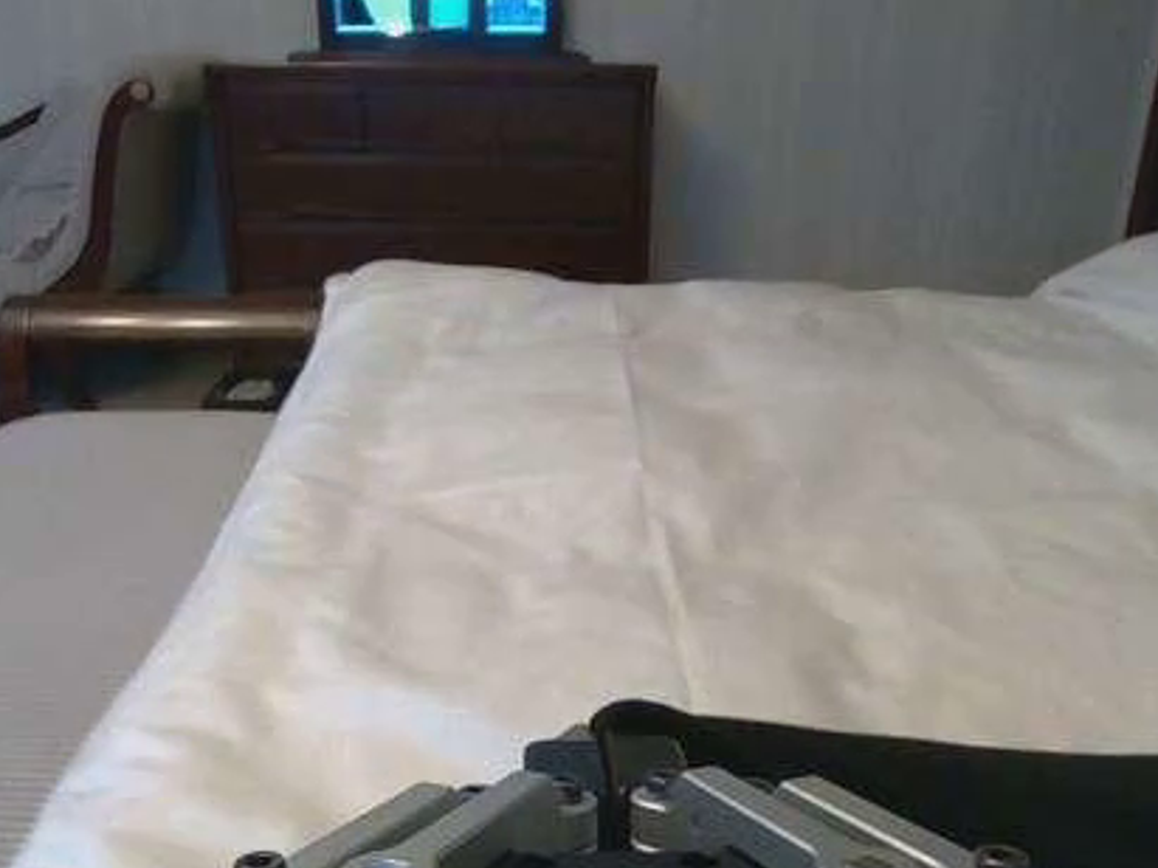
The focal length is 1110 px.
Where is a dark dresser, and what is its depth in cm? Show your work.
Pixel: (350, 162)
Edges: (217, 178), (648, 166)
Apparent span = sqrt((648 - 217)^2 + (178 - 166)^2) = 431 px
True span ≈ 111.8 cm
Depth = focal length * true span / apparent span = 1110 * 111.8 / 431 = 287.9 cm
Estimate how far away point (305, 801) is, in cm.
47.9
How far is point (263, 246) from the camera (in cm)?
294.9
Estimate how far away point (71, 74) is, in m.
3.204
